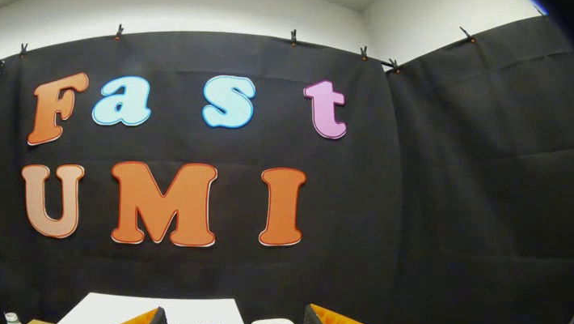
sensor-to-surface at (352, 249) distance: 39 inches.
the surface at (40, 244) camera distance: 24 inches.
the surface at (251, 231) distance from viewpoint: 34 inches.
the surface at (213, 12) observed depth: 45 inches.
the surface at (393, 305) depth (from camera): 38 inches.
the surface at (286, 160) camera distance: 38 inches.
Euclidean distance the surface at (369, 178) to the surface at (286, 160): 15 inches.
